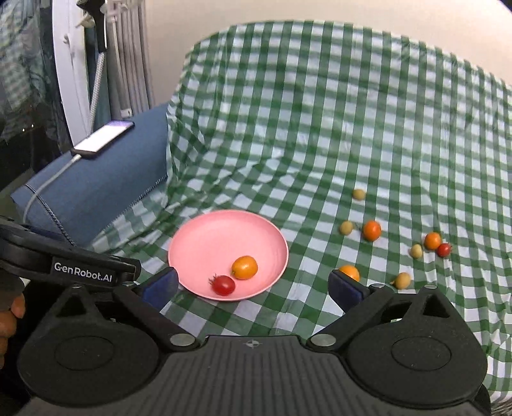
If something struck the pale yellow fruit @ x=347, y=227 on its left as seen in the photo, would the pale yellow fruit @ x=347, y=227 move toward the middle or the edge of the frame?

The edge.

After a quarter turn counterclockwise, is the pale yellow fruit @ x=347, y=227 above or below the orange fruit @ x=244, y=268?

Above.

